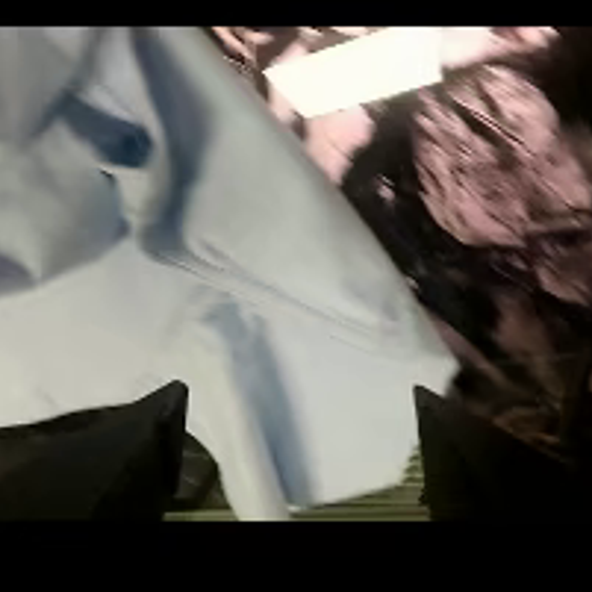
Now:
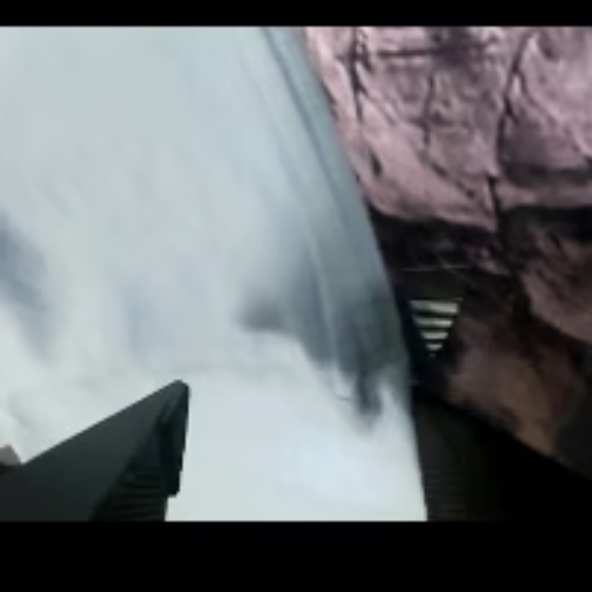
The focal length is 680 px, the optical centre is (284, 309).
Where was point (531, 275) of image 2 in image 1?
[536, 264]
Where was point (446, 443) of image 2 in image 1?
on the gripper
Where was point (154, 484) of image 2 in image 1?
on the gripper
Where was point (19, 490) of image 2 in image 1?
on the gripper
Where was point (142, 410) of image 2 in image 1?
on the gripper
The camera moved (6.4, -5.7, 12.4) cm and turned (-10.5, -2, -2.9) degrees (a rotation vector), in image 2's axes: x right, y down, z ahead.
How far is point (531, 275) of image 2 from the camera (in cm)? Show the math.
In image 1: (536, 264)
Lens distortion: small
Corrected for the turn = (536, 264) rotated by (10.5, 2, 2.9) degrees = (576, 149)
Parallax in y = 149 - 275 = -126 px
Pixels from centre = 149 - 309 = -160 px
Depth = (focal length · move down - pixels from centre · move ahead) / parallax = (680 · (-5.7) - (-160) · 12.4) / (-126) = (-3876 - (-1984)) / (-126) = -1892 / (-126) = 15.0 cm
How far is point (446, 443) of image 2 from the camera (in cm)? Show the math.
In image 1: it moves with the camera, so can't triangulate
Depth by eye ≈ 13.7 cm
